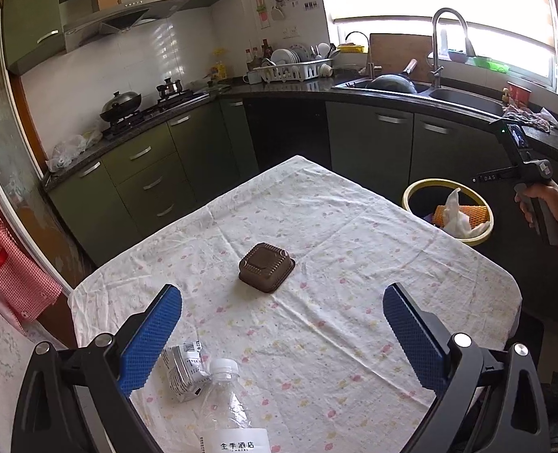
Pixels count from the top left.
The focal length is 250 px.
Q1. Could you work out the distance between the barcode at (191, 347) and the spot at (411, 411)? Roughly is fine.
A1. 264 millimetres.

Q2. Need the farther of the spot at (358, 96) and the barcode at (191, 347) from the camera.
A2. The spot at (358, 96).

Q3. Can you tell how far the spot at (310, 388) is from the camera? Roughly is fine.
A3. 231 millimetres.

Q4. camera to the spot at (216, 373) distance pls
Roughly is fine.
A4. 229 millimetres.

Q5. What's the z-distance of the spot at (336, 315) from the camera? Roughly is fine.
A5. 295 millimetres.

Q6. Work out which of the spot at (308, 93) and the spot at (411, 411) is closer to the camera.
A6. The spot at (411, 411).

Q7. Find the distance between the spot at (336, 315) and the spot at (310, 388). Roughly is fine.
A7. 98 millimetres.

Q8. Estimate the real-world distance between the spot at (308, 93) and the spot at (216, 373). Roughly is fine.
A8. 1094 millimetres.

